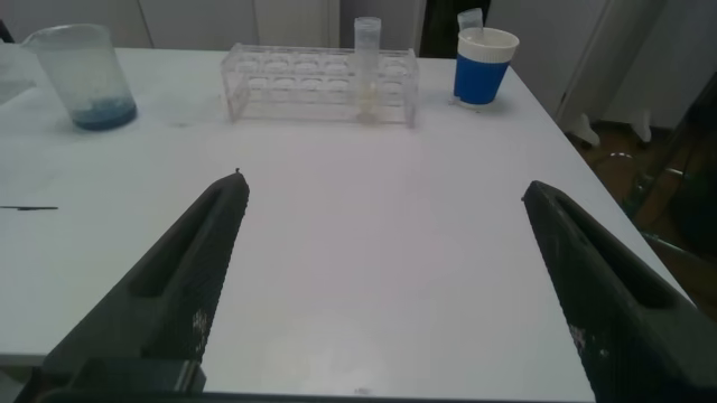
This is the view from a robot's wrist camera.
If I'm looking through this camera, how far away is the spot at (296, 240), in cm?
32.5 centimetres.
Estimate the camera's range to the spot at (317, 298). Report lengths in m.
0.282 metres.
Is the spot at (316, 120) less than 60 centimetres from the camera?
Yes.
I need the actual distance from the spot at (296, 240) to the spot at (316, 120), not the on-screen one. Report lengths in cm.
20.7 centimetres.
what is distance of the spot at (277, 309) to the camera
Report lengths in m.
0.274 metres.
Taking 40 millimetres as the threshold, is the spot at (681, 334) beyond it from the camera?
Yes.
